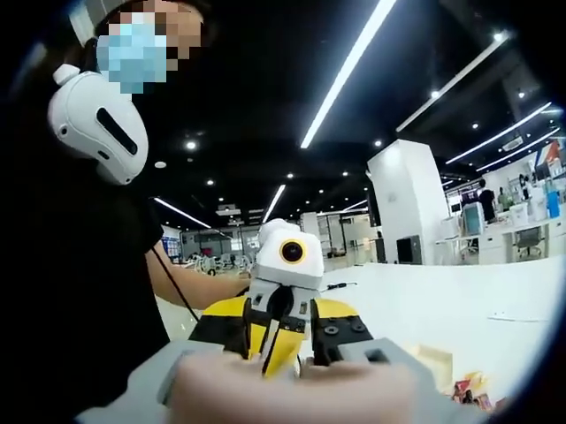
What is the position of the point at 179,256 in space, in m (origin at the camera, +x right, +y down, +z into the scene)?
(-3.495, 1.399, 5.620)

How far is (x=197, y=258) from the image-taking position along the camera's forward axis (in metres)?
5.752

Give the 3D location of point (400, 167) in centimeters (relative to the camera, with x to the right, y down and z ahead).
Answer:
(202.8, -82.8, 264.1)

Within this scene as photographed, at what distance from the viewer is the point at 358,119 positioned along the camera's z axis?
7.864ft

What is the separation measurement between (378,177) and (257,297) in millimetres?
3694

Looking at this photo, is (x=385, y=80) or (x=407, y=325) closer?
(x=407, y=325)

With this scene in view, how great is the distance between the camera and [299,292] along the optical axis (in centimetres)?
19.3

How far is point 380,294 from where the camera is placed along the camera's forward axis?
0.834 metres

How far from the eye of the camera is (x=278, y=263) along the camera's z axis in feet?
0.655

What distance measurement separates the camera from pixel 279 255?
0.202 metres

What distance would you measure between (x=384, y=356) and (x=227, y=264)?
6310mm

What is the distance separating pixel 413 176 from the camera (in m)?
2.449

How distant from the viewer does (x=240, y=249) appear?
5.972m

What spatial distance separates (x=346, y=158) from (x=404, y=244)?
2021 mm

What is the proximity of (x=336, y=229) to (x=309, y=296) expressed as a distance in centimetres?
588.8

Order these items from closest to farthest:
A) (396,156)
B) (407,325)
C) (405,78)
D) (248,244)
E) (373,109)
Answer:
(407,325)
(405,78)
(373,109)
(396,156)
(248,244)

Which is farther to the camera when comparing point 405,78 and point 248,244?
point 248,244
